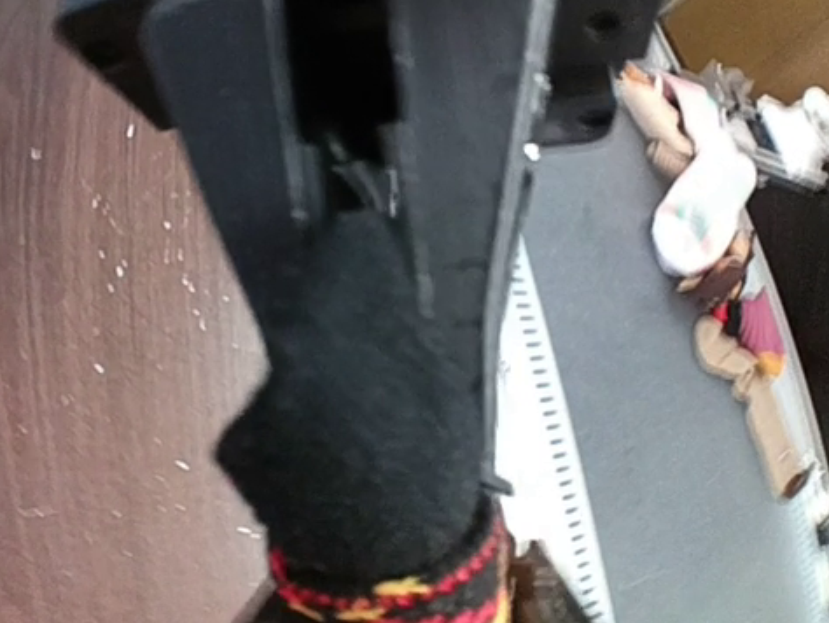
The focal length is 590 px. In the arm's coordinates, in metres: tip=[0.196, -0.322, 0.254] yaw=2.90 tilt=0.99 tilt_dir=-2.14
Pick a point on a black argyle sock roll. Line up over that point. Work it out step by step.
Black argyle sock roll: pixel (354, 450)
Going straight down, the gripper lands at: (221, 547)
Error right in the image ~ -0.030 m, after correcting for the viewing angle (in raw pixels, the point is right of the landing spot)
Error up in the image ~ 0.011 m
Image right, in the arm's axes = (cos(yaw), sin(yaw)) = (cos(2.90), sin(2.90)) = (-0.971, 0.239)
Image up, in the arm's axes = (-sin(yaw), cos(yaw)) = (-0.239, -0.971)
Move = error right * image right + error up * image up = -0.030 * (-0.971, 0.239) + 0.011 * (-0.239, -0.971) = (0.027, -0.018) m
New position = tip + move = (0.196, -0.322) + (0.027, -0.018) = (0.223, -0.340) m
Distance to move = sqrt(0.027**2 + (-0.018)**2) = 0.032 m
Already lined up (within 0.02 m)? 0.032 >= 0.02, so no
